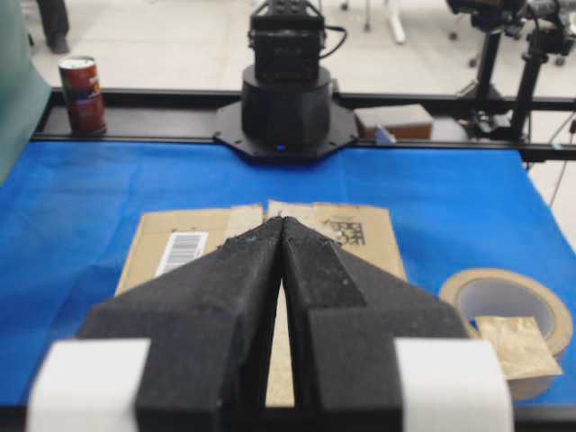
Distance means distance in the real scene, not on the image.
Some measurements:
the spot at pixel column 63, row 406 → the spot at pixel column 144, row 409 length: 1 cm
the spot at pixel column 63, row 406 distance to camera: 6 cm
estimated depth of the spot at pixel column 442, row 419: 6 cm
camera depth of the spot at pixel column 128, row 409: 6 cm
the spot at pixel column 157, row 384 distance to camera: 6 cm
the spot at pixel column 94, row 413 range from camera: 6 cm
